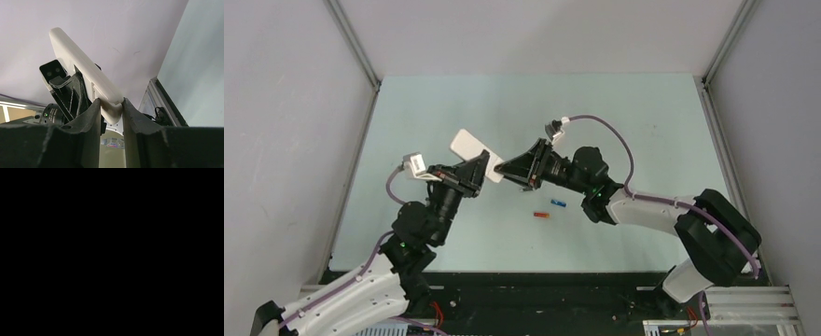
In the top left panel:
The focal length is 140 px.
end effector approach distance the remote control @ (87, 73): 1.5 cm
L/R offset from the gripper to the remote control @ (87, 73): left: 2.5 cm
